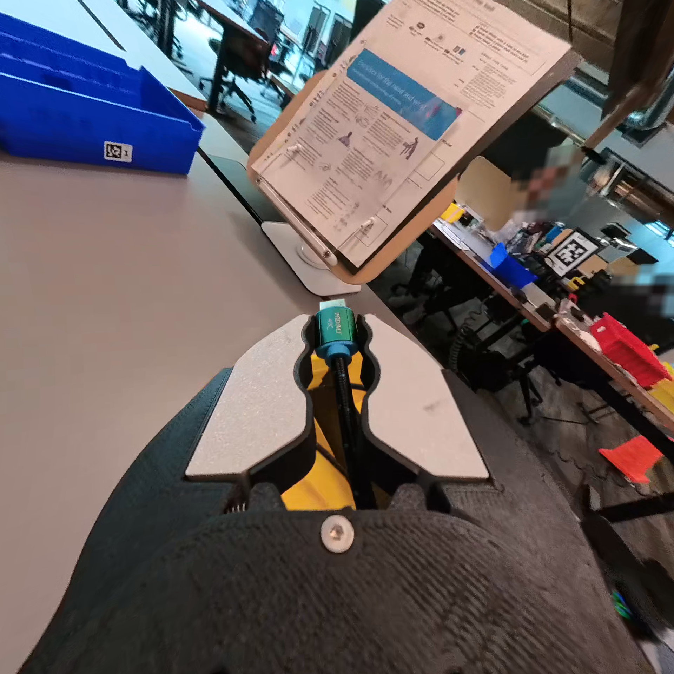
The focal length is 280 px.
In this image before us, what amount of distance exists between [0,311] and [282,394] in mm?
361

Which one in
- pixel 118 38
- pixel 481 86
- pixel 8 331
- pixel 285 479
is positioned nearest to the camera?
pixel 285 479

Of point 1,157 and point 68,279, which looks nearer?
point 68,279

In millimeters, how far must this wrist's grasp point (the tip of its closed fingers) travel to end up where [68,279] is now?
361

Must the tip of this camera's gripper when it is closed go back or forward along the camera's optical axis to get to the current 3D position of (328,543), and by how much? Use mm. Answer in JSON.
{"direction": "back", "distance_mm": 94}

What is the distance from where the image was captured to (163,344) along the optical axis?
1.094ft

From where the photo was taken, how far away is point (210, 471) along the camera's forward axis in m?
0.06

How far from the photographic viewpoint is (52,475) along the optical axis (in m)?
0.22

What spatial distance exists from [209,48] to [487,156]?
5.05 metres

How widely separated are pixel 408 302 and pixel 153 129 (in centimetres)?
197.9

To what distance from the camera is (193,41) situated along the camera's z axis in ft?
12.86

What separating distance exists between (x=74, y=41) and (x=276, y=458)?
0.81m

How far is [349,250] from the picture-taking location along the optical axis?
1.505ft

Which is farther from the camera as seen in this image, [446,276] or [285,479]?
[446,276]

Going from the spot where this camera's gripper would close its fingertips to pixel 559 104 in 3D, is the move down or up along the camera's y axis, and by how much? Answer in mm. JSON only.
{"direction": "up", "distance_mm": 4077}

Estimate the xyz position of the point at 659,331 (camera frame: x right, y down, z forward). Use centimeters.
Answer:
(211.5, -3.8, 185.3)

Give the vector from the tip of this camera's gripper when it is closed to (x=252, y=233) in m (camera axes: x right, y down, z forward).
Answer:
(-0.173, -0.206, 0.438)

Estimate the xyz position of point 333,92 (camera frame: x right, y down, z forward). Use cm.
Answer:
(-0.6, -41.5, 48.0)

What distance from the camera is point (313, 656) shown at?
3.8 cm

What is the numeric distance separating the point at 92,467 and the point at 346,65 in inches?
25.70

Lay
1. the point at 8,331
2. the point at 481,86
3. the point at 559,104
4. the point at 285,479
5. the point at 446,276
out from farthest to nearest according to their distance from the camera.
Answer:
the point at 559,104, the point at 446,276, the point at 481,86, the point at 8,331, the point at 285,479

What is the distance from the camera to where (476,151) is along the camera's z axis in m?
0.42

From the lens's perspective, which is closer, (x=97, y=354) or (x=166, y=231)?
(x=97, y=354)

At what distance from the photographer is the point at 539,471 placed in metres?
0.06

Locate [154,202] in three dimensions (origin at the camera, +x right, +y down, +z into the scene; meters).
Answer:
(-0.313, -0.230, 0.485)

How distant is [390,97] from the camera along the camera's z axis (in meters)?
0.45

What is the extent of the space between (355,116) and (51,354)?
1.726ft
